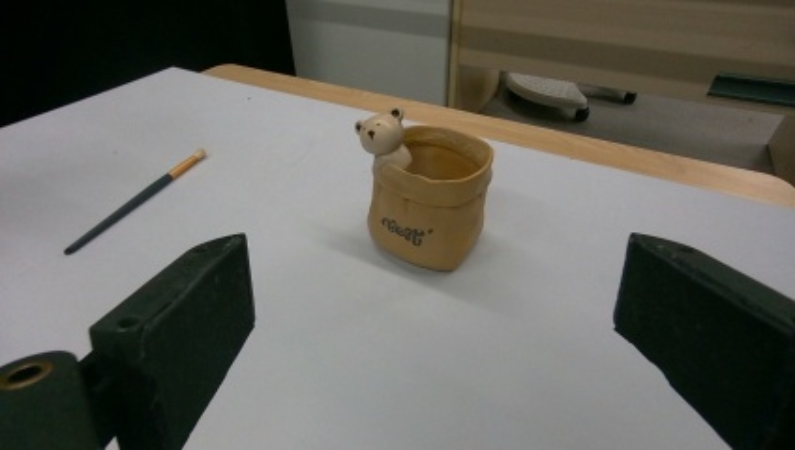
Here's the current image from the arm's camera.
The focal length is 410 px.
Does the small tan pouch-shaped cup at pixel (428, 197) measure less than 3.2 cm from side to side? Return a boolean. false
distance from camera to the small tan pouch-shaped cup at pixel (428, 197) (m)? Depth: 0.244 m.
